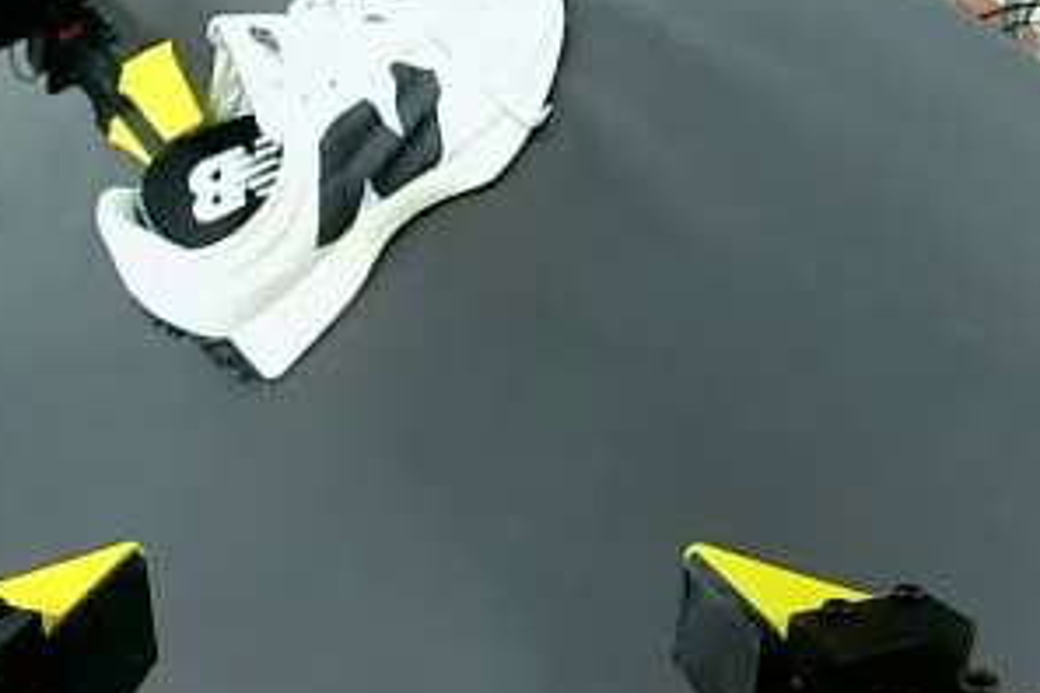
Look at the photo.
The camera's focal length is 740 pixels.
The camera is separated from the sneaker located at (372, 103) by 0.342 meters.
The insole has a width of 0.063 meters.
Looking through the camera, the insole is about 0.323 meters away.
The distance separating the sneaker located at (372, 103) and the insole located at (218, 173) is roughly 0.079 meters.
